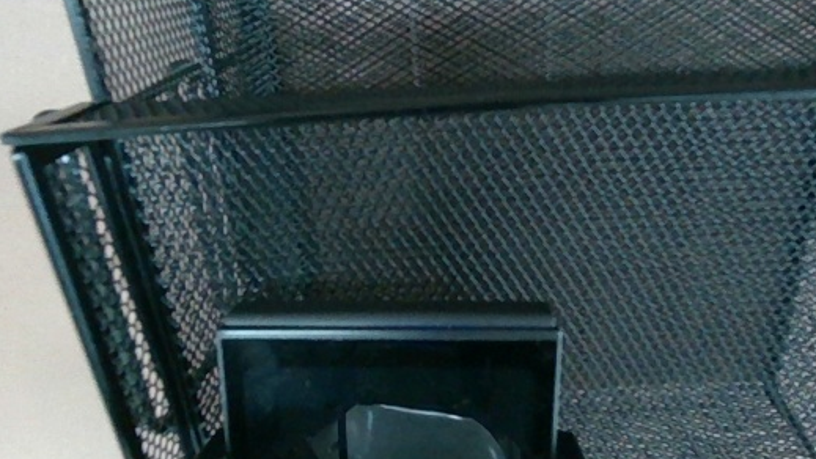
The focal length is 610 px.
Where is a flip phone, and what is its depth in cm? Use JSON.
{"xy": [389, 442], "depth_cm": 14.3}
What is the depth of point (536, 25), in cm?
24.7
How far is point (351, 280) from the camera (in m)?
0.291
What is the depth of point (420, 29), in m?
0.247
